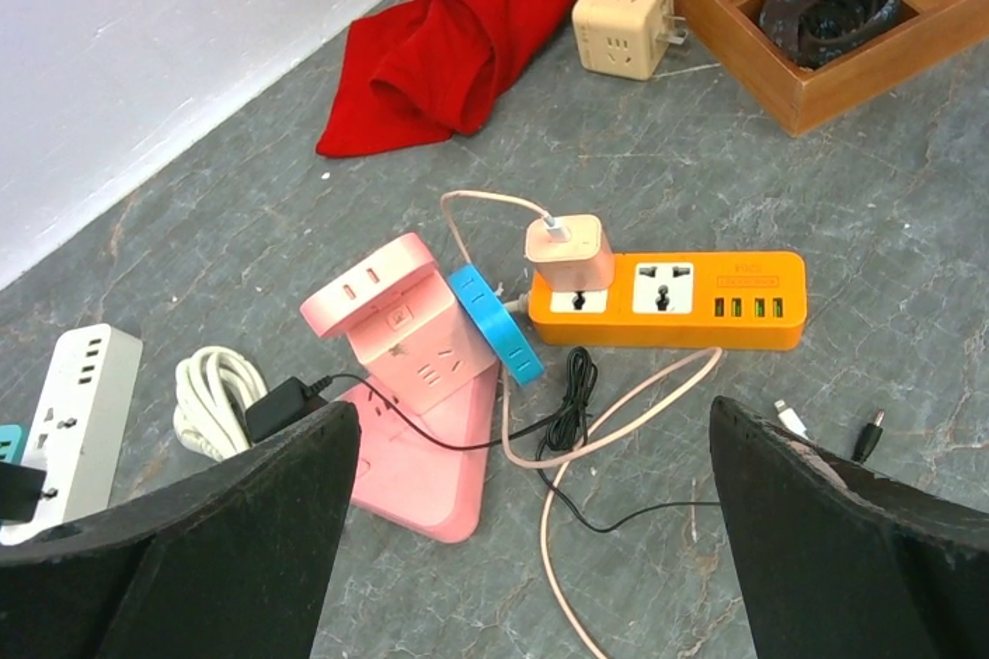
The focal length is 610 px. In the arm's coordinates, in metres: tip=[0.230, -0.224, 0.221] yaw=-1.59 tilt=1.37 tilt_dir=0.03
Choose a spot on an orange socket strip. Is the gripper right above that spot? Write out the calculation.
Orange socket strip: pixel (689, 300)
Spot straight below the gripper: (629, 545)
Error right in the picture ~ 0.048 m
Error up in the picture ~ 0.127 m
Picture right, in the arm's axes = (cos(yaw), sin(yaw)) = (cos(-1.59), sin(-1.59)) = (-0.019, -1.000)
Picture up, in the arm's axes = (-sin(yaw), cos(yaw)) = (1.000, -0.019)
Move = error right * picture right + error up * picture up = 0.048 * (-0.019, -1.000) + 0.127 * (1.000, -0.019) = (0.126, -0.050) m
Goal = tip + move = (0.230, -0.224) + (0.126, -0.050) = (0.356, -0.274) m
Length of the move = sqrt(0.126**2 + (-0.050)**2) = 0.136 m
Lined up (within 0.02 m)? 0.136 >= 0.02, so no
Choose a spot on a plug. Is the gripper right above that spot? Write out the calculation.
Plug: pixel (573, 262)
Spot straight below the gripper: (629, 545)
Error right in the picture ~ -0.012 m
Error up in the picture ~ 0.137 m
Picture right, in the arm's axes = (cos(yaw), sin(yaw)) = (cos(-1.59), sin(-1.59)) = (-0.019, -1.000)
Picture up, in the arm's axes = (-sin(yaw), cos(yaw)) = (1.000, -0.019)
Move = error right * picture right + error up * picture up = -0.012 * (-0.019, -1.000) + 0.137 * (1.000, -0.019) = (0.137, 0.009) m
Goal = tip + move = (0.230, -0.224) + (0.137, 0.009) = (0.367, -0.215) m
Length of the move = sqrt(0.137**2 + 0.009**2) = 0.137 m
Lined up (within 0.02 m)? 0.137 >= 0.02, so no
